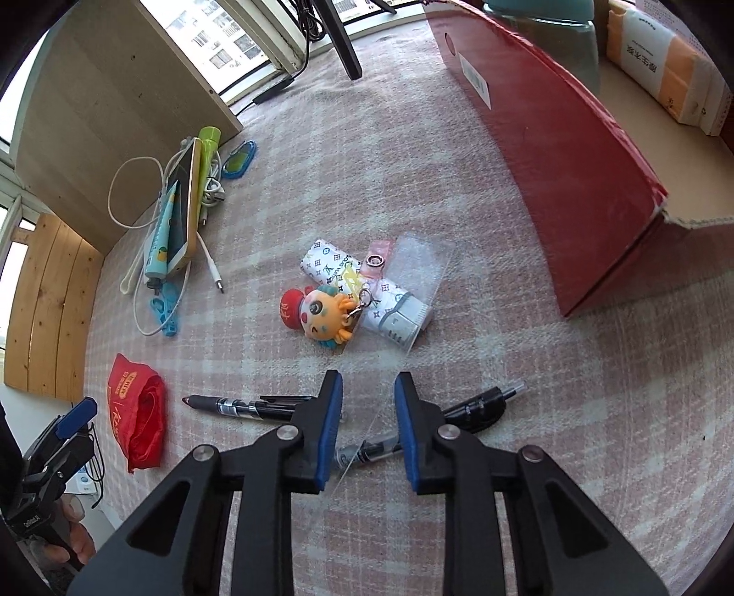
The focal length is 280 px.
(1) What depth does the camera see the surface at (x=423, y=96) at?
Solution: 18.0 cm
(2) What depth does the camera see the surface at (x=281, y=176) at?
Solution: 21.4 cm
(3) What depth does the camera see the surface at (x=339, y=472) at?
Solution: 12.9 cm
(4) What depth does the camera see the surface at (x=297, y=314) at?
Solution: 14.9 cm
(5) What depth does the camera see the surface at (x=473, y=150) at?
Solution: 14.9 cm
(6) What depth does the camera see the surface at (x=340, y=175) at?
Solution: 18.5 cm
